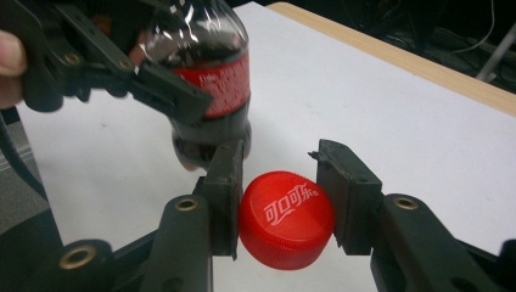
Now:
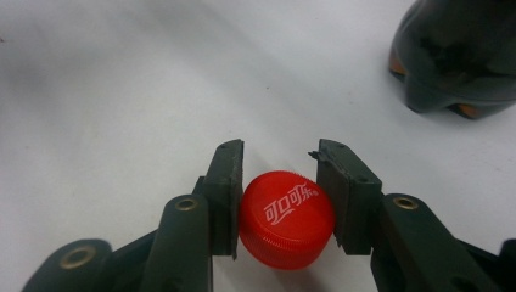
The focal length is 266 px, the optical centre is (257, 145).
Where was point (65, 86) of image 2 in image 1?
[139, 153]
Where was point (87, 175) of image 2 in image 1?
[155, 193]
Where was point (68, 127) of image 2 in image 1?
[143, 172]
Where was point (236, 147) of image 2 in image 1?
on the gripper
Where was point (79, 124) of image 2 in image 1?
[149, 171]
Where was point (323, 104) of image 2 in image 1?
[263, 163]
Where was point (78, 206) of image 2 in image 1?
[152, 206]
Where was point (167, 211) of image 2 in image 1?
on the gripper
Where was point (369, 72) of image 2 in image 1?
[285, 148]
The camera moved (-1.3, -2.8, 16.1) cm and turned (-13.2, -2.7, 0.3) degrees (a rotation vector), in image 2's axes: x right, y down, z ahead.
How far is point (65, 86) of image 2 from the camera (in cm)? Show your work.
Same point in image 1: (139, 153)
Lens distortion: small
Corrected for the turn = (139, 153) rotated by (13.2, 2.7, -0.3) degrees = (152, 92)
Shift in x = 152 − 65 = 87 px
Pixels from centre = 152 − 257 = -105 px
Depth = (focal length × move right − pixels from centre × move ahead) / shift = (266 × (-1.3) − (-105) × 16.1) / 87 = (-345.8 − (-1690.5)) / 87 = 1344.7 / 87 = 15.5 cm
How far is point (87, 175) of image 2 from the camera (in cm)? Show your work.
Same point in image 1: (155, 193)
Lens distortion: small
Corrected for the turn = (155, 193) rotated by (13.2, 2.7, -0.3) degrees = (171, 131)
Shift in x = 171 − 87 = 84 px
Pixels from centre = 171 − 257 = -86 px
Depth = (focal length × move right − pixels from centre × move ahead) / shift = (266 × (-1.3) − (-86) × 16.1) / 84 = (-345.8 − (-1384.6)) / 84 = 1038.8 / 84 = 12.4 cm
